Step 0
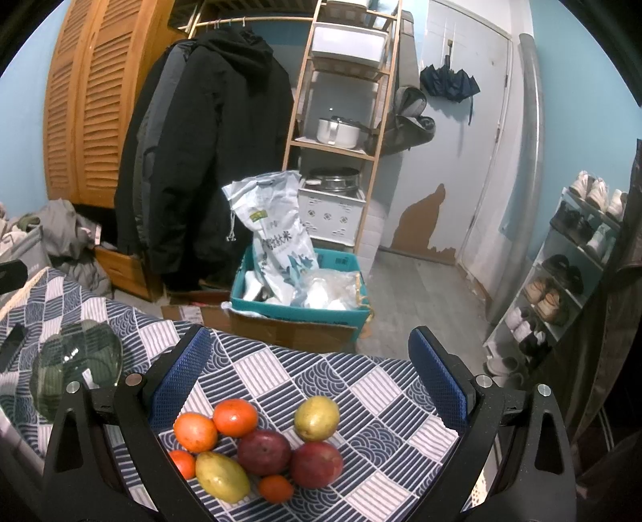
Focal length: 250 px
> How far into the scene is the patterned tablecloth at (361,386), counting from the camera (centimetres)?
40.2
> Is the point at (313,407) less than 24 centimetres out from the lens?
No.
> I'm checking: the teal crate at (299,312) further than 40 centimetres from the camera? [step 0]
Yes.
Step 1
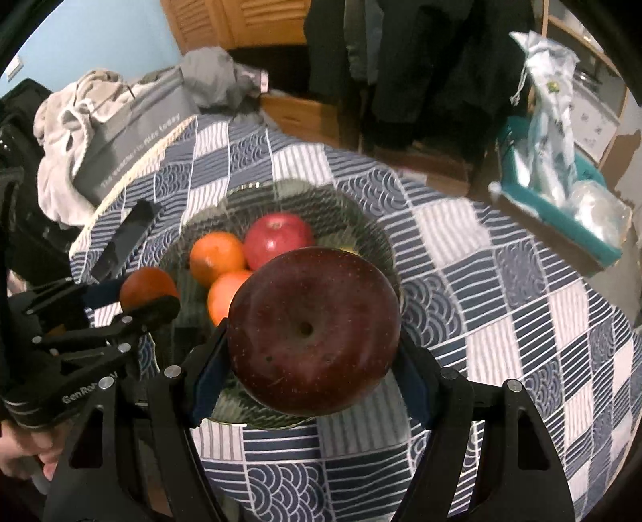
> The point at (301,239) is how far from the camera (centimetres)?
22.1
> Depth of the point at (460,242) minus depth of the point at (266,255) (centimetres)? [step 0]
102.1
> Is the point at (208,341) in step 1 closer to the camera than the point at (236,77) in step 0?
Yes.
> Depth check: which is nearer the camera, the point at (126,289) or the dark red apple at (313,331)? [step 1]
dark red apple at (313,331)
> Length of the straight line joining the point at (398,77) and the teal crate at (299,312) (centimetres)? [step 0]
83.3
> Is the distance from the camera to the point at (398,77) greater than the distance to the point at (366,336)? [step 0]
No.
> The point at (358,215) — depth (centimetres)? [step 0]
79.4
